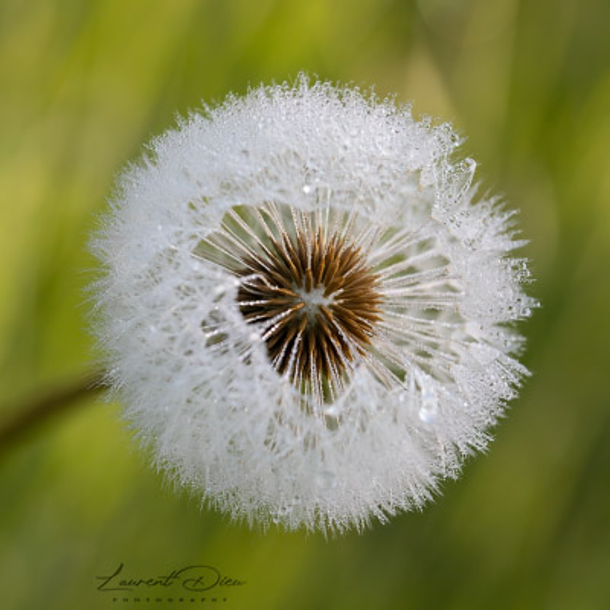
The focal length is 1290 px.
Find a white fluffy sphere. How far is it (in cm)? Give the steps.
Position in the image: (310, 307)
Edges: (231, 96), (386, 517)
Apparent span = √((386 - 231)² + (517 - 96)²) = 449 px
True span ≈ 4.4 cm
Depth = focal length × true span / apparent span = 1290 × 4.4 / 449 = 12.6 cm
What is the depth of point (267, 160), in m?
0.125
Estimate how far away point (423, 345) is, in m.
0.130
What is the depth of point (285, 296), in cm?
13.2
